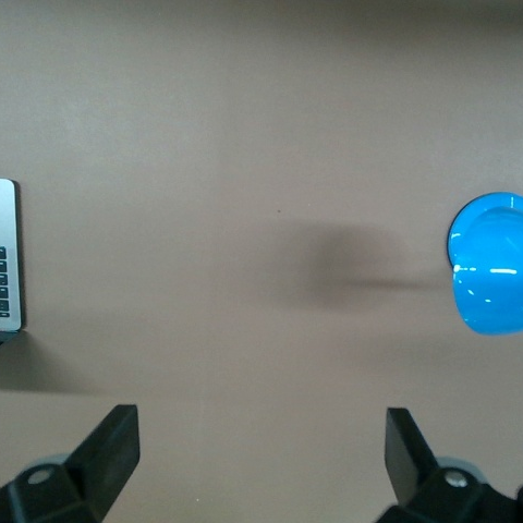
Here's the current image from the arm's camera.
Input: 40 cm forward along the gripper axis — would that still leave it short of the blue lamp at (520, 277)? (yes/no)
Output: no
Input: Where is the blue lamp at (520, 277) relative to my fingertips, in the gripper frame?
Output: You'd move 19.7 cm to the right, 2.8 cm up and 18.0 cm forward.
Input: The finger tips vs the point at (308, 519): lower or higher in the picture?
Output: In the picture, the finger tips appear higher than the point at (308, 519).
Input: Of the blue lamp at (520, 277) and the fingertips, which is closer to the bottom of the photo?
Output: The fingertips are nearer the bottom of the photo than the blue lamp at (520, 277).
